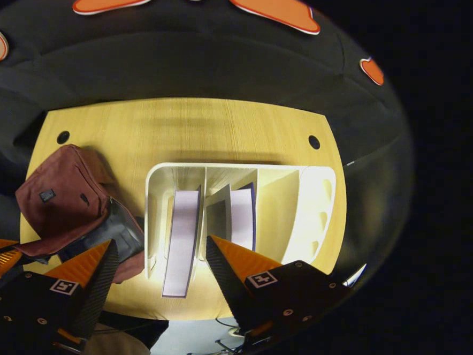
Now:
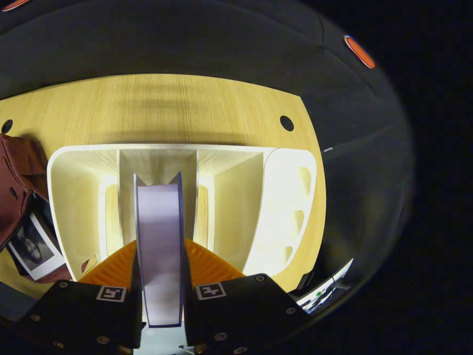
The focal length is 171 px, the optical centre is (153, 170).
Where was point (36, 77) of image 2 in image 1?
[97, 95]
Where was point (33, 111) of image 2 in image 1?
[91, 124]
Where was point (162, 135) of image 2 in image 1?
[215, 154]
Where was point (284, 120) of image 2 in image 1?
[312, 140]
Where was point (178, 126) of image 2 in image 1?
[227, 147]
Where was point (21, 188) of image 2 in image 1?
[96, 195]
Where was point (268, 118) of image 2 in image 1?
[298, 138]
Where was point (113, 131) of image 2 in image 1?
[173, 150]
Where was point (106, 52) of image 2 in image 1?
[169, 79]
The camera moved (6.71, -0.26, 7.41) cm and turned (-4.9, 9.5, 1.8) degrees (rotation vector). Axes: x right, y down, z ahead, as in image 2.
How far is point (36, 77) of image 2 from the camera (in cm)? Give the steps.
Match in image 1: (97, 95)
Lens distortion: too large to triangulate
Depth by eye ≈ 30.5 cm
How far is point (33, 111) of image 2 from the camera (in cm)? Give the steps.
Match in image 1: (91, 124)
Lens distortion: too large to triangulate
Depth by eye ≈ 39.0 cm
